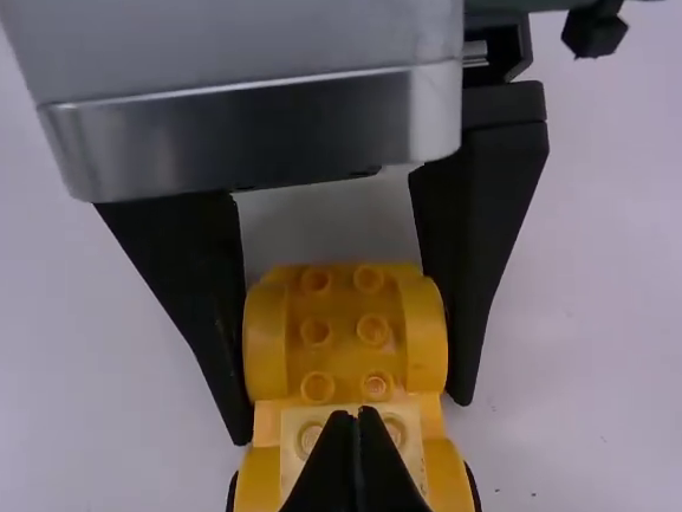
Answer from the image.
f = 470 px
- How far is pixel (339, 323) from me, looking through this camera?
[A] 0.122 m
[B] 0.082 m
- A
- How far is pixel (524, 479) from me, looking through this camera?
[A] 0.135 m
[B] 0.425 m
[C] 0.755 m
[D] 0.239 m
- A
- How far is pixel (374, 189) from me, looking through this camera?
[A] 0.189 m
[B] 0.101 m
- A
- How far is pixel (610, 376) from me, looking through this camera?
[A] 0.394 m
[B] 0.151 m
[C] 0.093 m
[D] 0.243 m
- B
